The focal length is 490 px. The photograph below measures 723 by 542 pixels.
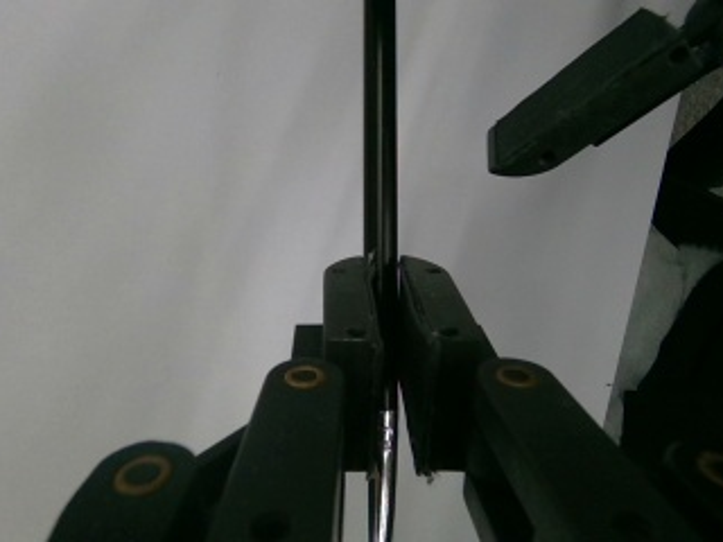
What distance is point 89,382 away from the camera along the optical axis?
17.1 centimetres

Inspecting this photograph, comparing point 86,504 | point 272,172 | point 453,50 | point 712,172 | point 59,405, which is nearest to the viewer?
point 86,504

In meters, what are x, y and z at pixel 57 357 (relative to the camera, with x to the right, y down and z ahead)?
(-0.110, 0.032, 0.171)

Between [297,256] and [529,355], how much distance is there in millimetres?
100

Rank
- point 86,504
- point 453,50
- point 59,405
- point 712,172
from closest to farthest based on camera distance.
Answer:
point 86,504, point 59,405, point 453,50, point 712,172

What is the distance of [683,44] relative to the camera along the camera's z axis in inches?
3.18

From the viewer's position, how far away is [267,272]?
18.9 centimetres

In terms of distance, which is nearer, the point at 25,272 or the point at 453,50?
the point at 25,272

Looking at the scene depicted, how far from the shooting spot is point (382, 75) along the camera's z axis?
0.305ft

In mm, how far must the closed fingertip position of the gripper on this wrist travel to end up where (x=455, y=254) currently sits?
96

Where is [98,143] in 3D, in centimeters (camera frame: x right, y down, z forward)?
(-10.5, -5.1, 19.0)

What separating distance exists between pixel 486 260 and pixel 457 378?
0.137m

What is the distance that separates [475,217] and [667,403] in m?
0.211

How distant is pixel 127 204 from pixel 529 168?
0.492 feet

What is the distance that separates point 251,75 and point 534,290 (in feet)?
0.486

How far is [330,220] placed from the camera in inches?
7.76

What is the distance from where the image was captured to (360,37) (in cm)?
21.7

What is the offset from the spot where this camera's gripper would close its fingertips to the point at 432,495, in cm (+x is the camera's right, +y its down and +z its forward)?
(2.3, 7.5, 6.7)

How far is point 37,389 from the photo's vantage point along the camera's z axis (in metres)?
0.168

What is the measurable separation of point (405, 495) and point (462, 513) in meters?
0.022

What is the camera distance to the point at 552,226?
0.694 ft

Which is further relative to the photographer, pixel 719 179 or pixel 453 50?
pixel 719 179

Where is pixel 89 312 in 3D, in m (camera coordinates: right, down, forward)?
(-0.101, 0.016, 0.176)

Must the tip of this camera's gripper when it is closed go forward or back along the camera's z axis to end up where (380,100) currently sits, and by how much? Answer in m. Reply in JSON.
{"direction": "back", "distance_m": 0.021}

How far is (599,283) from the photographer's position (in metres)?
0.209

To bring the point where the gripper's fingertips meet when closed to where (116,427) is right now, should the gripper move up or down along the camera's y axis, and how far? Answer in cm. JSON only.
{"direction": "down", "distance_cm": 4.8}

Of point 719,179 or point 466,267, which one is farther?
point 719,179
